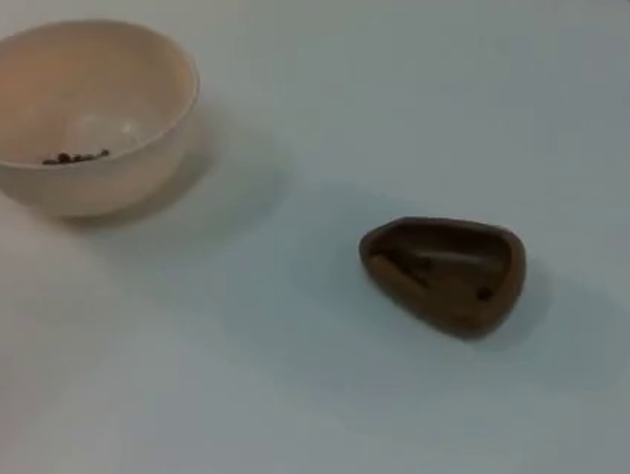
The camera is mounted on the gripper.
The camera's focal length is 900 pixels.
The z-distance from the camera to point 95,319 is 504 mm.
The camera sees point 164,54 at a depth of 578 mm.
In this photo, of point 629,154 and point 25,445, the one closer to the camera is point 25,445.
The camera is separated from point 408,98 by 641 mm.
